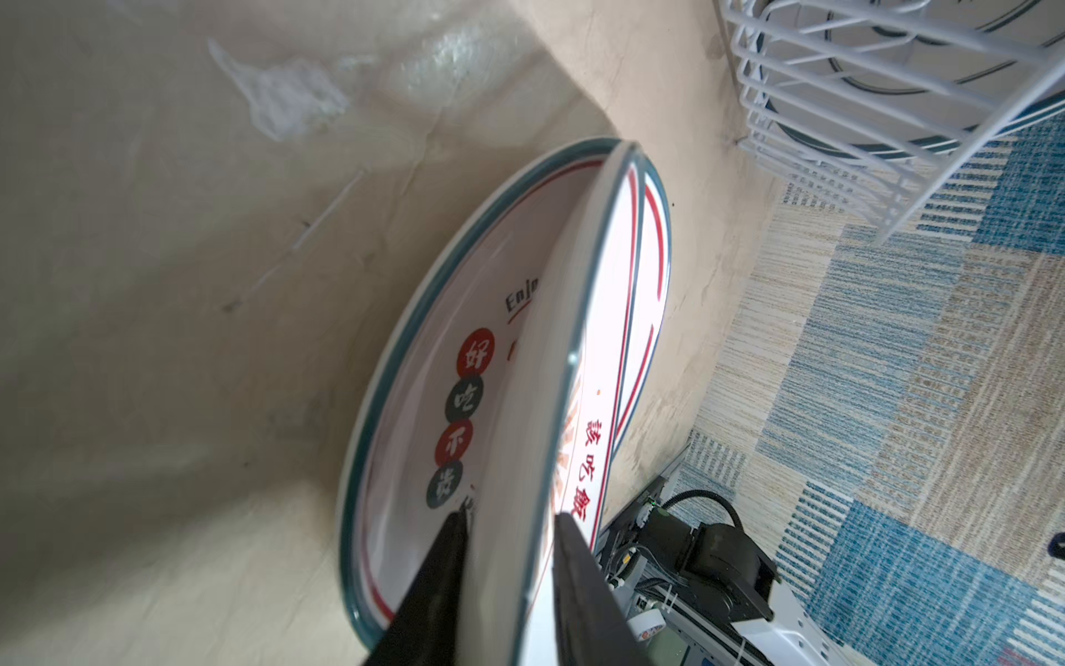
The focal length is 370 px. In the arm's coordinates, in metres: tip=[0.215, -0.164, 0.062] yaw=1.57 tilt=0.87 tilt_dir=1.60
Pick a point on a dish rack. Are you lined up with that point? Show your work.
Dish rack: pixel (755, 109)
Spot straight below the gripper: (425, 461)
Error right in the image ≈ 0.280 m
Error up in the image ≈ 0.100 m
Image right, in the arm's axes = (cos(yaw), sin(yaw)) = (cos(1.57), sin(1.57)) = (0.001, 1.000)
Image up, in the arm's axes = (-sin(yaw), cos(yaw)) = (-1.000, 0.001)
Move = error right × image right + error up × image up = 0.280 × (0.001, 1.000) + 0.100 × (-1.000, 0.001) = (-0.100, 0.280) m
Target = tip + move = (0.215, -0.164) + (-0.100, 0.280) = (0.115, 0.116) m
Distance to move = √((-0.100)² + 0.280²) = 0.297 m
Lined up (within 0.02 m)? 0.297 ≥ 0.02, so no
